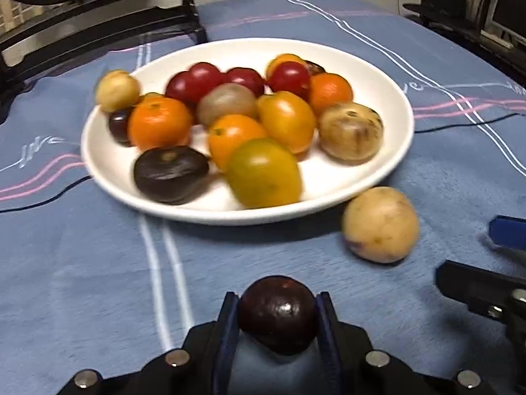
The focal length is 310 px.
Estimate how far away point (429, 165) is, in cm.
21.1
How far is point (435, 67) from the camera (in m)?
0.328
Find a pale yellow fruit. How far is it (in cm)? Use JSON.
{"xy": [380, 221], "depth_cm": 14.3}
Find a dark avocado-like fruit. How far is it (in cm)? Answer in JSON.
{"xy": [168, 175], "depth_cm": 16.5}
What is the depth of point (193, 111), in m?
0.216
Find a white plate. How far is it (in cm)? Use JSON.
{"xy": [330, 182], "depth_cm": 19.5}
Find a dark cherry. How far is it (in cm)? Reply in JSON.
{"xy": [118, 119], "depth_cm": 20.3}
